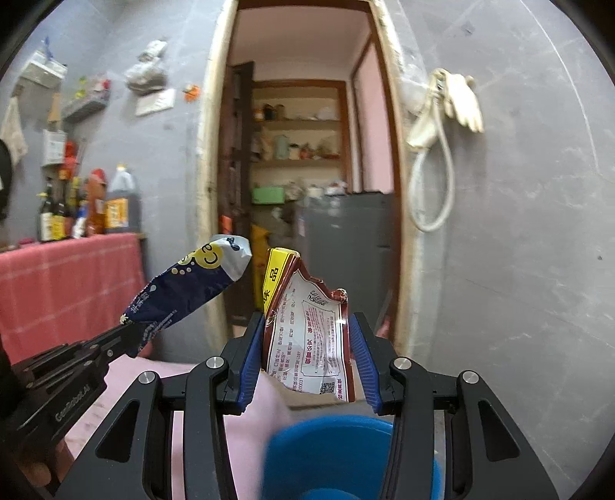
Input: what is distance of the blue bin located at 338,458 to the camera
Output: Around 33.0cm.
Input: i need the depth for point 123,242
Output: Around 54.7cm.
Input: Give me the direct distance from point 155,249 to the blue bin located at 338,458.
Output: Around 80.8cm.
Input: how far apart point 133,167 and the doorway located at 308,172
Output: Around 154.7cm.
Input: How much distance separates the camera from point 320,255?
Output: Around 111.9cm.
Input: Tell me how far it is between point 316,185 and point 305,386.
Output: Around 202.3cm.
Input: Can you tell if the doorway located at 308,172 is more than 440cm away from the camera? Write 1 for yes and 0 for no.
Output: 0
